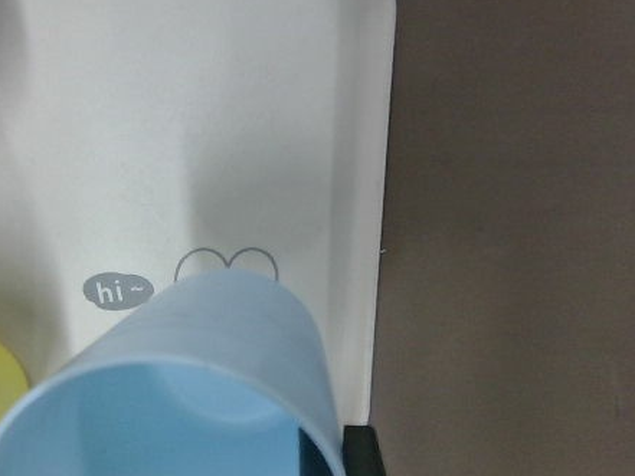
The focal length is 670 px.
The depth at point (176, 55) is 23.9 cm.
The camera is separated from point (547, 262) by 27.2 cm.
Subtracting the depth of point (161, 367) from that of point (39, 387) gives -6.7 cm.
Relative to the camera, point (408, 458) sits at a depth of 29.7 cm.
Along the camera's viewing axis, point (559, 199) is 26.4 cm out.
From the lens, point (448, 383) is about 28.7 cm away.
